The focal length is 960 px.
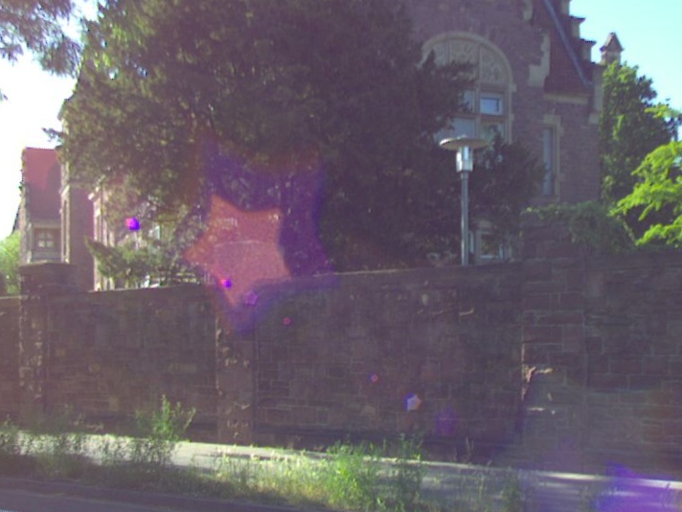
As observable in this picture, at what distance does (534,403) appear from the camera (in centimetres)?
1050

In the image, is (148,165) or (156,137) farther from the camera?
(148,165)

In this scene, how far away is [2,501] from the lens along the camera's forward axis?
986cm

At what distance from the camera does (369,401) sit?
39.1ft

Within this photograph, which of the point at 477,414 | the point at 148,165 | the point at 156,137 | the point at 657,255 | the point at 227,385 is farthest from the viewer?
the point at 148,165

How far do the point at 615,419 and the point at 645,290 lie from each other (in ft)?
4.47

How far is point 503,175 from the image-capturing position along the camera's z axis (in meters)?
19.6

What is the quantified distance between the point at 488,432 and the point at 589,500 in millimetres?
2439

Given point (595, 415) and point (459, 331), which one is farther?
point (459, 331)

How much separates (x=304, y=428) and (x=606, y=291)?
4464mm

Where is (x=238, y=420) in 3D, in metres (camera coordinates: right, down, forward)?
(-1.43, 2.23, 13.15)

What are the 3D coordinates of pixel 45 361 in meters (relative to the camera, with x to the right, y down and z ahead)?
(-5.01, 1.74, 15.99)

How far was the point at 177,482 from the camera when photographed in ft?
32.3

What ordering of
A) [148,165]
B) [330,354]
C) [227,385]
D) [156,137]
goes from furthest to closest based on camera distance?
[148,165]
[156,137]
[227,385]
[330,354]

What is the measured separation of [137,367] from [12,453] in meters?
3.84

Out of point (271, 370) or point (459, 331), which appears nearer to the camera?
point (459, 331)

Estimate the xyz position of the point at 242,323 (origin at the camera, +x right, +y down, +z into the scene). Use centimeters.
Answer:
(-136, 92, 1322)

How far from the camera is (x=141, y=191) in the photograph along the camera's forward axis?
19.5 metres

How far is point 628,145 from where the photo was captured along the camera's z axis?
6416cm

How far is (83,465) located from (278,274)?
163 inches

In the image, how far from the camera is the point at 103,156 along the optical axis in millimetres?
18973

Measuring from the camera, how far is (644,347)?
993 cm

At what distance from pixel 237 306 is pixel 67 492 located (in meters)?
4.10
